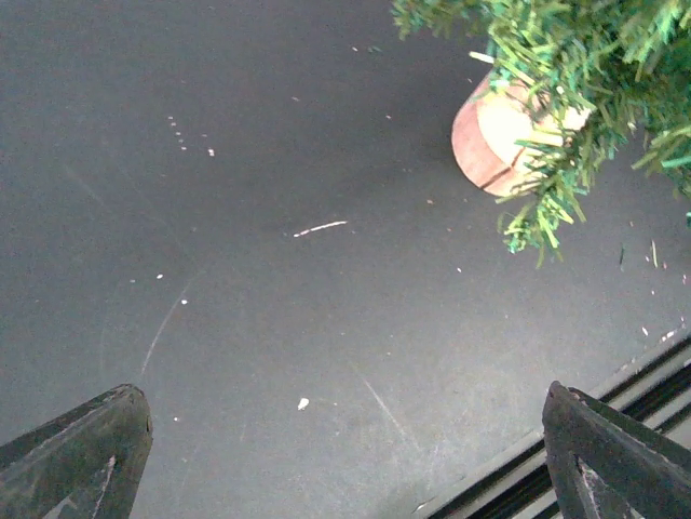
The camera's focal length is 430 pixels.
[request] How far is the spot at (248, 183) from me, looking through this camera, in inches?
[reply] 12.9
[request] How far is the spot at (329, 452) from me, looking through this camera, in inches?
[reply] 12.1
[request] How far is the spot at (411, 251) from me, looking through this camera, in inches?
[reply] 13.3
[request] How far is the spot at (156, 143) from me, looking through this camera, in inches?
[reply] 12.7
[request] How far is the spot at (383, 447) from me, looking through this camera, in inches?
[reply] 12.3
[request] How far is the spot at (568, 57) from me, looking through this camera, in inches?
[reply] 6.6
